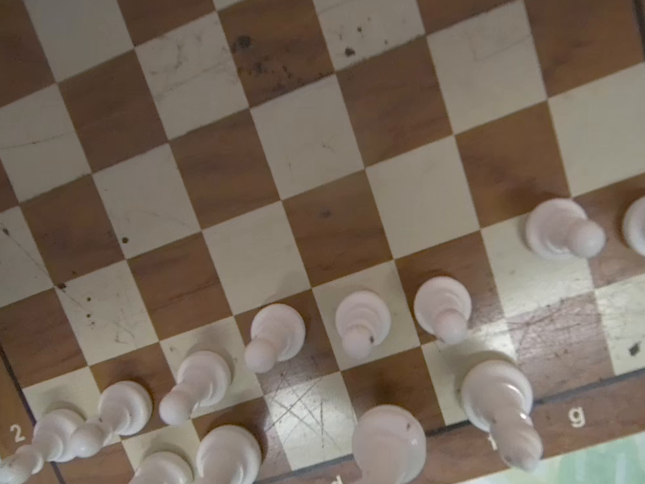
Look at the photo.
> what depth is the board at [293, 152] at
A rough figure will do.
0.13m
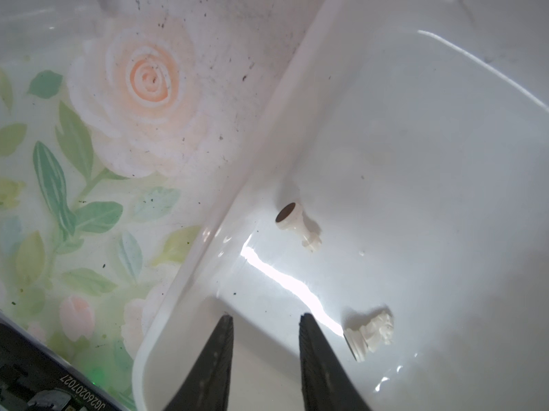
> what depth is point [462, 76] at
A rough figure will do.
0.12m
